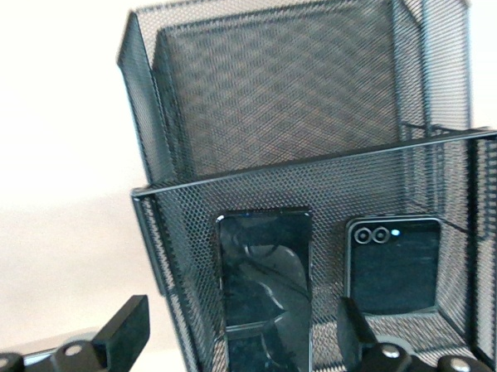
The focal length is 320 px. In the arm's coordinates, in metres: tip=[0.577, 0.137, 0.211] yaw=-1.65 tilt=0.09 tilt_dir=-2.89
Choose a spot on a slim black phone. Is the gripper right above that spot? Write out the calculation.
Slim black phone: pixel (264, 244)
Spot straight below the gripper: (248, 247)
Offset right in the picture ~ 0.012 m
Offset up in the picture ~ 0.001 m
Picture right, in the arm's axes = (cos(yaw), sin(yaw)) = (cos(-1.65), sin(-1.65)) = (-0.079, -0.997)
Picture up, in the arm's axes = (-sin(yaw), cos(yaw)) = (0.997, -0.079)
Move = offset right * picture right + offset up * picture up = 0.012 * (-0.079, -0.997) + 0.001 * (0.997, -0.079) = (0.000, -0.012) m
Goal = tip + move = (0.577, 0.137) + (0.000, -0.012) = (0.577, 0.125) m
Distance to move = sqrt(0.000**2 + (-0.012)**2) = 0.012 m
Lined up (within 0.02 m)? 0.012 < 0.02, so yes
